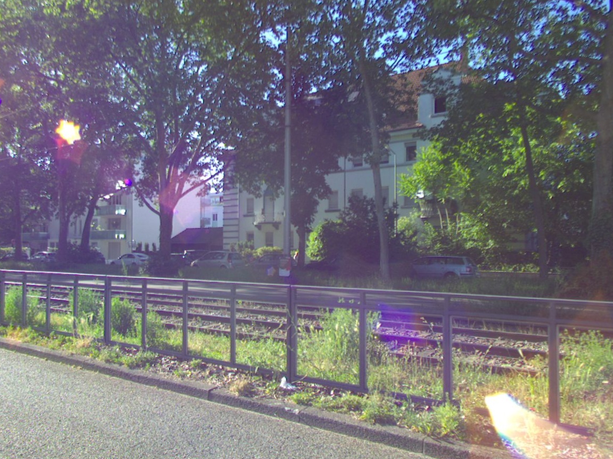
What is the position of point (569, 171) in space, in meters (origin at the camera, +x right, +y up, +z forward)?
(16.05, 3.47, 35.88)

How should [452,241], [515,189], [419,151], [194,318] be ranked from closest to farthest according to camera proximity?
[194,318], [515,189], [452,241], [419,151]

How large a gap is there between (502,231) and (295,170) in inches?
594

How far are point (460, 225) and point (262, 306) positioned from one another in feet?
97.7

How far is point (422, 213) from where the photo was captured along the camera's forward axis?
4143cm

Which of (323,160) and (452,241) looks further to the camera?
(452,241)

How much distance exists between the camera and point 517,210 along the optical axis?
39164 mm

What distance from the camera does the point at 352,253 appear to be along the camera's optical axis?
24697mm

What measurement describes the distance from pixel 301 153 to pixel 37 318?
73.3 ft

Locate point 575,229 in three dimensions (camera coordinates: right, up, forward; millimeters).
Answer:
(16043, -6, 35187)

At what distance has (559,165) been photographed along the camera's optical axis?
33545 millimetres

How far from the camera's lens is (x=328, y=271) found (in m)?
25.1

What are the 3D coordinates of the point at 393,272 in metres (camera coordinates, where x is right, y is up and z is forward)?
(3.79, -1.88, 24.46)

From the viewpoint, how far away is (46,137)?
110 feet

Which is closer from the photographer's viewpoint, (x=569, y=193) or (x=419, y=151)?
(x=569, y=193)

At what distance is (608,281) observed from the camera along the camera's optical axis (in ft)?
58.8

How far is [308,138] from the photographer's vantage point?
30.6 meters

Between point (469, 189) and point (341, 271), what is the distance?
14.8 m

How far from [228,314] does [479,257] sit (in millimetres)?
28470

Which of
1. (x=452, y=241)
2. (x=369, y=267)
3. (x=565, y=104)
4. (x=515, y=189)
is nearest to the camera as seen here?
(x=565, y=104)

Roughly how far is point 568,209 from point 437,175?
32.8 ft

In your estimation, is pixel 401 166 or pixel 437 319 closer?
pixel 437 319

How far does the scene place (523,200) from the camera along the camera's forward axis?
35497 millimetres
